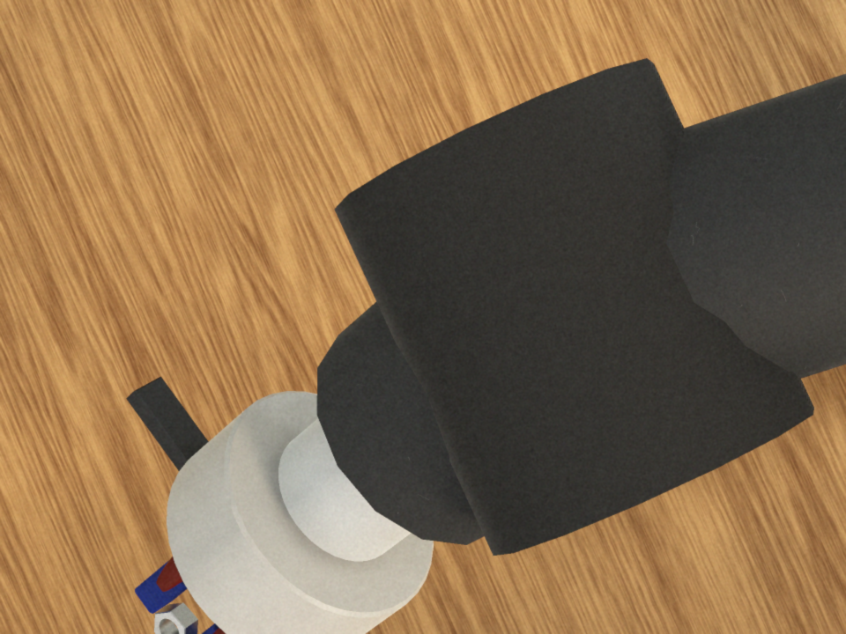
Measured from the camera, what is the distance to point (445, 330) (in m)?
0.544

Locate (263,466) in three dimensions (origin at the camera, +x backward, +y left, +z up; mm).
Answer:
(-636, 47, -44)

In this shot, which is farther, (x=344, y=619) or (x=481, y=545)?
(x=481, y=545)

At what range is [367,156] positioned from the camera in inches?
41.49

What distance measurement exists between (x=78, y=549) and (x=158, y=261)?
0.473 ft

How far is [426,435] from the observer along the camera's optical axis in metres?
0.571

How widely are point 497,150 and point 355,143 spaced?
529 millimetres

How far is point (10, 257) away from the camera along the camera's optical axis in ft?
3.449

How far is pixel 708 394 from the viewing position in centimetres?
53.1

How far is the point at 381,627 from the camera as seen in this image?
1044 mm

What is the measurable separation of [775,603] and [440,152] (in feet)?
1.861

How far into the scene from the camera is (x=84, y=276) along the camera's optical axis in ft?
3.448

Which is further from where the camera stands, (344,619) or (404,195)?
(344,619)

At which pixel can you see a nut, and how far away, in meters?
(177, 616), 0.699 meters

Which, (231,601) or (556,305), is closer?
(556,305)

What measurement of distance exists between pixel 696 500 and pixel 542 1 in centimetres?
25.5

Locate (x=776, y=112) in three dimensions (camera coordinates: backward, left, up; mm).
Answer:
(-549, -90, 52)

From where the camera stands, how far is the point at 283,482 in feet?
2.068
